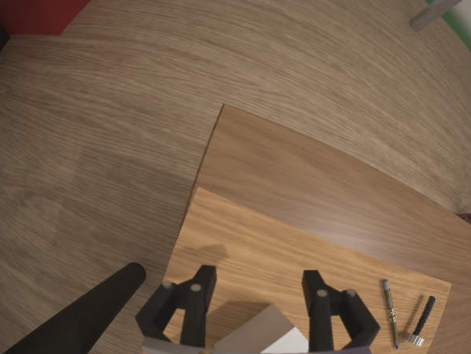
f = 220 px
### How much should the hand move in the plane perpendicular to the gripper's axis to point right at the pen @ column 391, row 312?
[a] right by 14.3 centimeters, then down by 10.7 centimeters [b] left by 14.3 centimeters, then up by 10.7 centimeters [c] right by 14.3 centimeters, then up by 10.7 centimeters [d] left by 14.3 centimeters, then down by 10.7 centimeters
[a]

### Is the bolt @ column 421, row 322 on the gripper's right or left side?
[a] right [b] left
[a]

### What does the arm have to do, in the gripper's frame, to bring its fingertips to the block @ column 266, row 335?
[a] right by 0.3 centimeters, then up by 5.2 centimeters, then back by 0.4 centimeters [b] right by 0.3 centimeters, then down by 5.2 centimeters, then back by 0.4 centimeters
[b]

